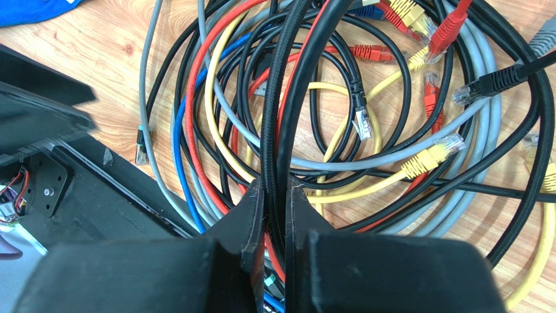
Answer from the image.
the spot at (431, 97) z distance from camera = 0.21 m
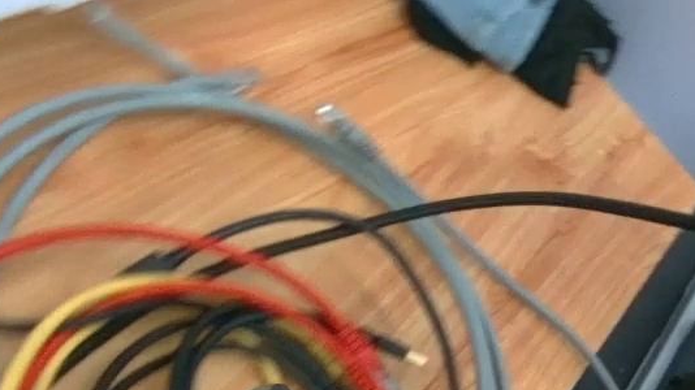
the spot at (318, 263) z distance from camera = 0.47 m
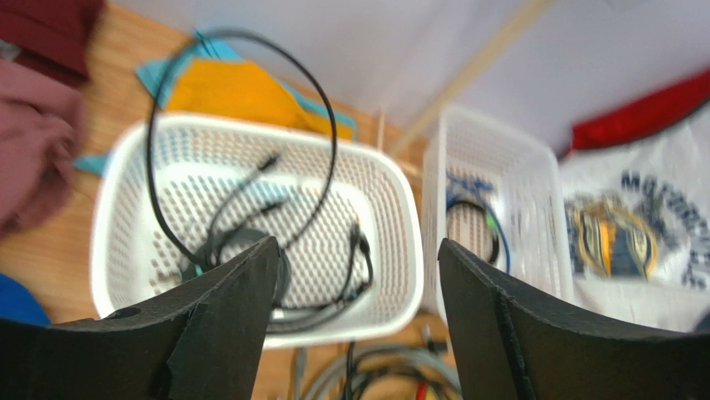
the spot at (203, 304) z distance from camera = 0.08 m
